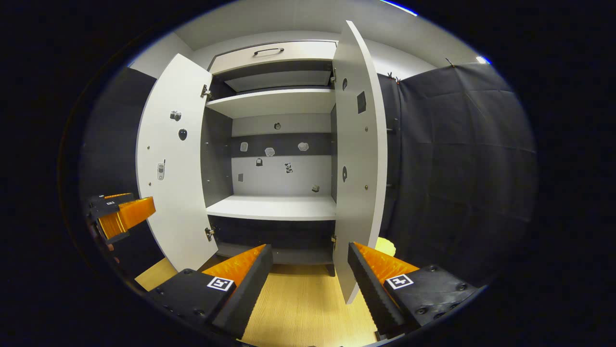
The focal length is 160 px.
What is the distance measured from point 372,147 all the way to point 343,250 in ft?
0.988

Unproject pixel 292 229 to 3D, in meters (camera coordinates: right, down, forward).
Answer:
(-0.083, 0.305, 0.747)

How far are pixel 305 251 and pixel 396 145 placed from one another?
96.0 centimetres

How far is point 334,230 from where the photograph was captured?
47.5 centimetres

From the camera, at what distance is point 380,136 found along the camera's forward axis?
0.175 meters

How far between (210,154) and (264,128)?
0.295 metres

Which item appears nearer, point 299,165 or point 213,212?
point 213,212

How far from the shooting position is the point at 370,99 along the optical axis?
17.9cm

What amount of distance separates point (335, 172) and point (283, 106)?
0.381 m

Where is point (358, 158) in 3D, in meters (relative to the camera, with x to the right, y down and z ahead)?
(0.087, -0.036, 0.259)

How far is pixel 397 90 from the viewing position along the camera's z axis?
922mm

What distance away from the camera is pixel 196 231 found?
1.262 feet

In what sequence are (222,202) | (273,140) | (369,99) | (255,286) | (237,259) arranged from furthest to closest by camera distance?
(273,140) > (222,202) > (369,99) > (237,259) > (255,286)

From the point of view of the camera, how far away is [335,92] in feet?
1.354

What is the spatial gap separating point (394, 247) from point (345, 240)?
1.387 ft

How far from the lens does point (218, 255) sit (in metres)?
0.485

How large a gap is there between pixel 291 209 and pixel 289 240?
228mm

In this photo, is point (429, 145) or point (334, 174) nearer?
point (334, 174)

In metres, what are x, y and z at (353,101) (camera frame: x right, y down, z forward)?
(0.086, -0.167, 0.256)

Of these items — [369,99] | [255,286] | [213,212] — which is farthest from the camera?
[213,212]

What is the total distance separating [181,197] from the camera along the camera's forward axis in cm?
33.7

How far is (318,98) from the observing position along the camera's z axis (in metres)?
0.498

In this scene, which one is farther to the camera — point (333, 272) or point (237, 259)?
point (333, 272)
